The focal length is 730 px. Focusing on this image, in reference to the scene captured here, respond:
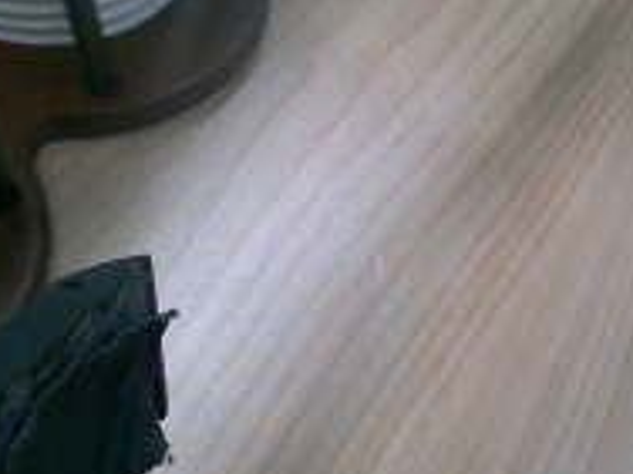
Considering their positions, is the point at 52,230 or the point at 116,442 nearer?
the point at 116,442

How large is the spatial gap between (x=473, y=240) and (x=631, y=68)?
0.300ft

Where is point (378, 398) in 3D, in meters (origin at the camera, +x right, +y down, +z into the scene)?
(0.015, 0.038, 0.170)

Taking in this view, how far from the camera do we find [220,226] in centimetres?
18.6

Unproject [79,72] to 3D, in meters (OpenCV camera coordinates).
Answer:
(-0.057, -0.040, 0.189)

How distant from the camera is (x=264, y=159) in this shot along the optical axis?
0.649 ft

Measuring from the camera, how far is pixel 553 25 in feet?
0.777

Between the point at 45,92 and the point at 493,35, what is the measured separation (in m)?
0.132

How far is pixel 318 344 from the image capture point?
0.572 ft

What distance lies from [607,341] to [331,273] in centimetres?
7.5

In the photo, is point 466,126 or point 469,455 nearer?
point 469,455

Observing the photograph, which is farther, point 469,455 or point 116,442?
point 469,455

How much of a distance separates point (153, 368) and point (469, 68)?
16.1 cm

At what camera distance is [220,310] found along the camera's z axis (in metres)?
0.176

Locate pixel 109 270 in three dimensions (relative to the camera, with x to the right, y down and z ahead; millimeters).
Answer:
(-25, 4, 94)

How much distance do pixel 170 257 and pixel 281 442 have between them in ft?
0.172

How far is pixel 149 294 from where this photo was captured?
0.316ft

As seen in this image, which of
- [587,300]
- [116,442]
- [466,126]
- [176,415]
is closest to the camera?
[116,442]

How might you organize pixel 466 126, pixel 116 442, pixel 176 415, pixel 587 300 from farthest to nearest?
pixel 466 126
pixel 587 300
pixel 176 415
pixel 116 442

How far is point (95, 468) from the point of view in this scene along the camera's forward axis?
8.1cm

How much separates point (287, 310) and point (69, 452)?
0.342ft

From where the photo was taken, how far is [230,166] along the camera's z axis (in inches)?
7.69

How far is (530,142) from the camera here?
0.212m
